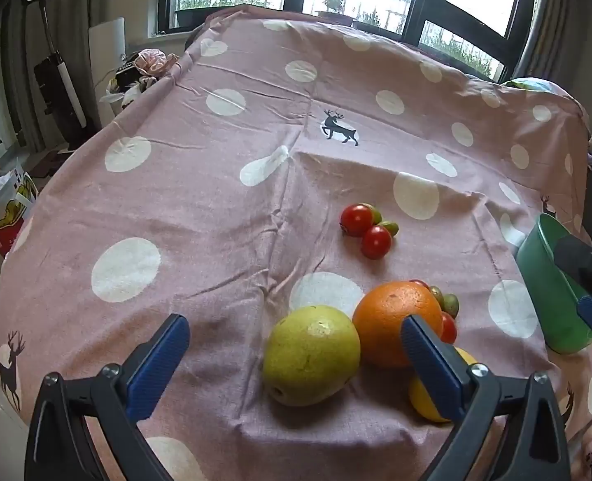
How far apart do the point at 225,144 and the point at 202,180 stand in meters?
0.083

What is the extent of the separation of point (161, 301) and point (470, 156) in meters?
0.615

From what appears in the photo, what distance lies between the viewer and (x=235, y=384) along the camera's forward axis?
11.7 centimetres

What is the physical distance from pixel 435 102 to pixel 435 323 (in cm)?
56.3

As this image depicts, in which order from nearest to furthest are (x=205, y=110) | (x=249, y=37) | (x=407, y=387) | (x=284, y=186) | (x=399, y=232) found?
(x=407, y=387)
(x=284, y=186)
(x=399, y=232)
(x=205, y=110)
(x=249, y=37)

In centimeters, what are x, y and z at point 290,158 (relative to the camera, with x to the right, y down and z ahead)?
(-0.6, -8.8, 26.3)

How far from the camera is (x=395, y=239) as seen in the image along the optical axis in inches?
9.91

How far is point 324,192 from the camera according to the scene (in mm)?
265

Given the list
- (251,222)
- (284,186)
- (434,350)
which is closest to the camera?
(434,350)

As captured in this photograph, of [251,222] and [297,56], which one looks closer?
[251,222]

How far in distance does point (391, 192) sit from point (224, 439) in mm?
286

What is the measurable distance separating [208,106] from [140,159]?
148 mm

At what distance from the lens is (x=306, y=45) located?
446 millimetres

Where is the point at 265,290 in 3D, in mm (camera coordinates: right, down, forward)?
(-20, 33, 163)

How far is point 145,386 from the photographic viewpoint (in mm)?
64

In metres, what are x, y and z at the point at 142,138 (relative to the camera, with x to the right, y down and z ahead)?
(-0.215, -0.144, 0.285)

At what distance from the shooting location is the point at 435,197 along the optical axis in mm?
283

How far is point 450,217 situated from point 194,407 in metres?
0.328

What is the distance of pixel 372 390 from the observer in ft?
0.475

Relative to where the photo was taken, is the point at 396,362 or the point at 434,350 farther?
the point at 396,362

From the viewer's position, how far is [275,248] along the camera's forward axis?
189 millimetres

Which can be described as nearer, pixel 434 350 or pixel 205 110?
pixel 434 350

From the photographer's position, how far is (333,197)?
0.267 meters
